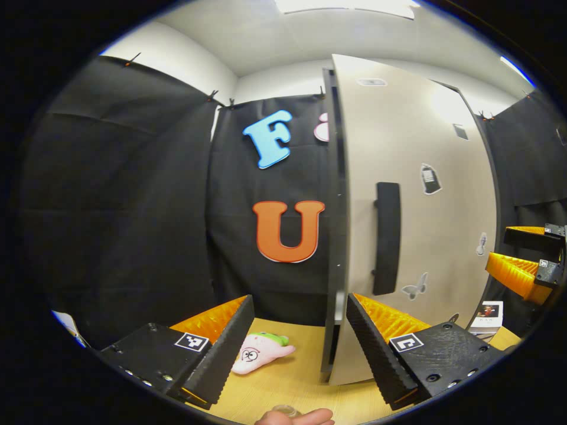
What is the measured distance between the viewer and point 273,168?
32.06 inches

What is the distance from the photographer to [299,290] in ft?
2.321

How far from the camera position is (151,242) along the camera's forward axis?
1.978 ft

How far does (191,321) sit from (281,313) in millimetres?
770

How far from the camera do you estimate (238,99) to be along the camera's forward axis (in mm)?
971

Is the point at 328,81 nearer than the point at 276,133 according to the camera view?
Yes

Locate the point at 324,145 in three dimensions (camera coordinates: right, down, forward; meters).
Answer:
(0.174, -0.338, 0.771)

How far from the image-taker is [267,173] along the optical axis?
2.682 feet

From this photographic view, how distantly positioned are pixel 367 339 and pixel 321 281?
65.1cm

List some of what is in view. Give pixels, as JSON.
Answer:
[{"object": "tall beige flat-panel cabinet door", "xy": [420, 195]}, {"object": "light wooden tabletop", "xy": [290, 386]}]

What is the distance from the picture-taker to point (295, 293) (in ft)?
2.338

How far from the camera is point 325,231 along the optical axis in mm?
710

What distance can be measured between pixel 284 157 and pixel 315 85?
1.967ft

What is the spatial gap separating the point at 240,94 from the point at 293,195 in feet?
2.925

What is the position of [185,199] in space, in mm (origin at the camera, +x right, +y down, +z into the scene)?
(-423, -63, 737)

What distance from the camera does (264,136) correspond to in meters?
0.850

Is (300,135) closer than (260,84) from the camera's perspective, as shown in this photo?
Yes

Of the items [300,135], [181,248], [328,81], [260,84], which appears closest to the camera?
[328,81]
